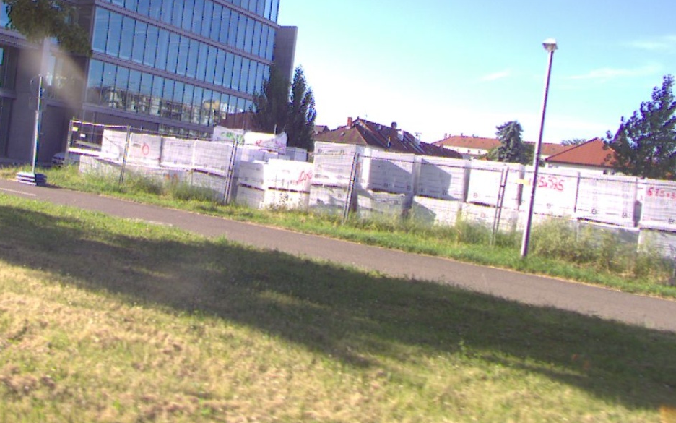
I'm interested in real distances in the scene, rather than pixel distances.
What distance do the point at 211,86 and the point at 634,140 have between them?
36.0m

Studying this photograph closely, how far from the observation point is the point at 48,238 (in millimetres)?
9714

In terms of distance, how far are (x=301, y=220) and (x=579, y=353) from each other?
10.5 metres

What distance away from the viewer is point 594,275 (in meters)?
14.8

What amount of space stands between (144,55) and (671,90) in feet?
112

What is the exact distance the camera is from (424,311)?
9064mm

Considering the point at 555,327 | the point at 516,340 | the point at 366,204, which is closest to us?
the point at 516,340

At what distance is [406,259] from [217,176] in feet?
28.5

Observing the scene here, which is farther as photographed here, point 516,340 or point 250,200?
point 250,200

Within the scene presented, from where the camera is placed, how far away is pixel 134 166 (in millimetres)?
20720

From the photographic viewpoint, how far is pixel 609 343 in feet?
28.6

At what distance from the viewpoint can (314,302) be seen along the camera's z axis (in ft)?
28.0

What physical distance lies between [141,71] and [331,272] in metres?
43.7

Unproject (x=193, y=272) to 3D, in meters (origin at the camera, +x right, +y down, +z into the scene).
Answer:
(-1.87, 0.75, 9.01)

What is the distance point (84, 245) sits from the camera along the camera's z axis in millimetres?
9772

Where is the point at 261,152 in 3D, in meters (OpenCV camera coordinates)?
(-2.45, -1.79, 22.15)

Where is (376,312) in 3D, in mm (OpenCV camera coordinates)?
(408, 1114, 8470)

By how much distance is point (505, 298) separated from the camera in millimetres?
10935

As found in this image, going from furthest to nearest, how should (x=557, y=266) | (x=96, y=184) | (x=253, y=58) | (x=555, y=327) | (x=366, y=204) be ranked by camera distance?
(x=253, y=58), (x=96, y=184), (x=366, y=204), (x=557, y=266), (x=555, y=327)

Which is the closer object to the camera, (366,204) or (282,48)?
(366,204)

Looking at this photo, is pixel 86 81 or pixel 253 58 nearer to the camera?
pixel 86 81

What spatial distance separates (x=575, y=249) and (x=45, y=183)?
44.2 feet

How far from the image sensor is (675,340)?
9.31 meters
